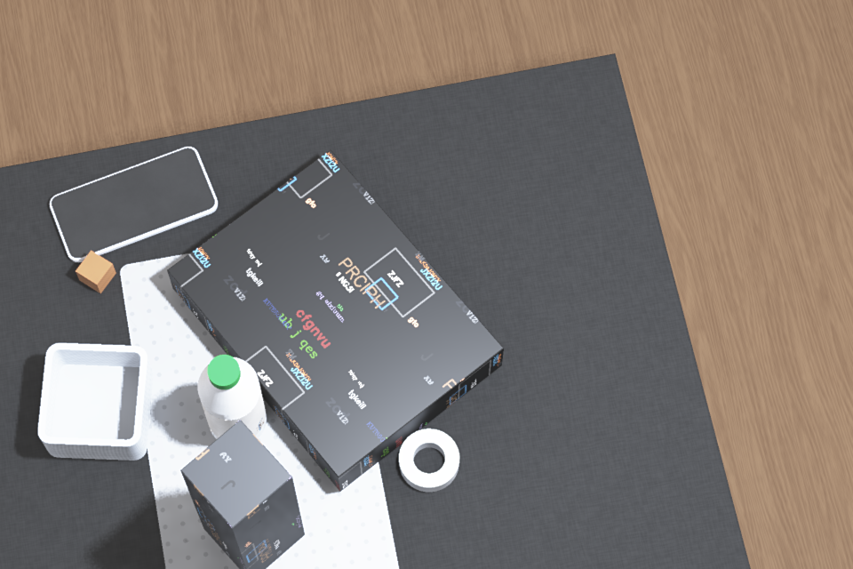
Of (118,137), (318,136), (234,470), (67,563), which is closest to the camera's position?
(234,470)

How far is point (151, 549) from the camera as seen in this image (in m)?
2.053

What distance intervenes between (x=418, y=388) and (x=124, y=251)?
0.346 meters

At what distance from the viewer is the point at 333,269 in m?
2.093

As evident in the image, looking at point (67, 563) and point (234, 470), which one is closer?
point (234, 470)

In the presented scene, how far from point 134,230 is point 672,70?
1.314 metres

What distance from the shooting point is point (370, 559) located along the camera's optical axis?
2.048 m

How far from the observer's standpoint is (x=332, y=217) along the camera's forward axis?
83.15 inches

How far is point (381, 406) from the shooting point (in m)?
2.044

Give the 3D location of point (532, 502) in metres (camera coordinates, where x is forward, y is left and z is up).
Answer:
(2.070, -0.104, -0.213)

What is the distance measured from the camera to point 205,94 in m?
3.236

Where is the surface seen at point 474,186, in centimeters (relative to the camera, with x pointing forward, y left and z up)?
(218.6, -4.9, 10.1)

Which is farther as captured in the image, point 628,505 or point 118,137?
point 118,137

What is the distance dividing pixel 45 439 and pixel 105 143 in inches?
48.49

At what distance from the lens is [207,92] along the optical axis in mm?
3237

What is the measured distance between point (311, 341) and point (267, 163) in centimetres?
22.8

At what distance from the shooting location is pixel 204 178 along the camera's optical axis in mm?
2179
